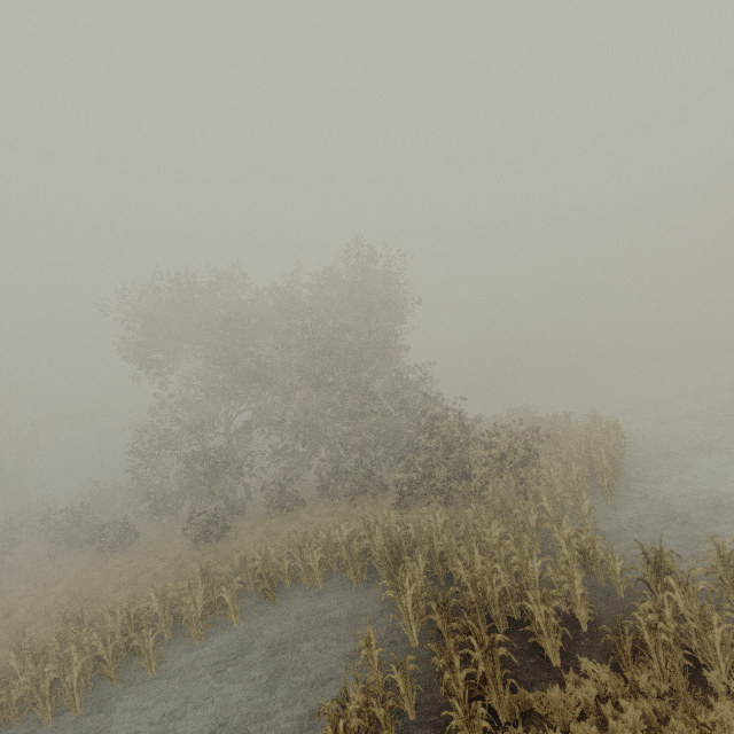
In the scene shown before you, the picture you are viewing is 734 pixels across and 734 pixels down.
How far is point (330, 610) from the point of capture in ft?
39.4

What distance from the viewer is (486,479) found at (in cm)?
1619

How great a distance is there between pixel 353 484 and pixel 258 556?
7846 mm

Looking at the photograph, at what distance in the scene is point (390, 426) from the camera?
22.7 metres

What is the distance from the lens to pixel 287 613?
1249 centimetres

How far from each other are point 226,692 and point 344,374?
14.2 m

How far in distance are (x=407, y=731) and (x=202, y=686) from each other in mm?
6112

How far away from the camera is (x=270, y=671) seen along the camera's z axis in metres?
9.95

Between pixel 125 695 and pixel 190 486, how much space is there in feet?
58.7

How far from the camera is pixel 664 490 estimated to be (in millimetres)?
14781

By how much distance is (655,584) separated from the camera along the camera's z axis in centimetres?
836

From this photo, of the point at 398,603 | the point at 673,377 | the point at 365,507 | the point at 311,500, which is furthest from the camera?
the point at 673,377

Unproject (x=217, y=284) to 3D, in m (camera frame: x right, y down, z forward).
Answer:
(-10.67, -5.84, 26.16)

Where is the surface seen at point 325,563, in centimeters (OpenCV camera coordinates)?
(-166, 779, 1453)

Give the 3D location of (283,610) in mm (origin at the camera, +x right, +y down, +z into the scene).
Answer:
(-2873, 8420, 12680)

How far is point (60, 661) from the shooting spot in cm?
1180

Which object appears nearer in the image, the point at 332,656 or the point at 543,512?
the point at 332,656

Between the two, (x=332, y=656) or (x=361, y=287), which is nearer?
(x=332, y=656)

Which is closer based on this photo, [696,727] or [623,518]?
[696,727]

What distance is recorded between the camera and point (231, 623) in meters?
12.7

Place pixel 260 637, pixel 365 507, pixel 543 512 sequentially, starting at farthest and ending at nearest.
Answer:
pixel 365 507 → pixel 543 512 → pixel 260 637

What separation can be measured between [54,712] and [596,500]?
19.4m
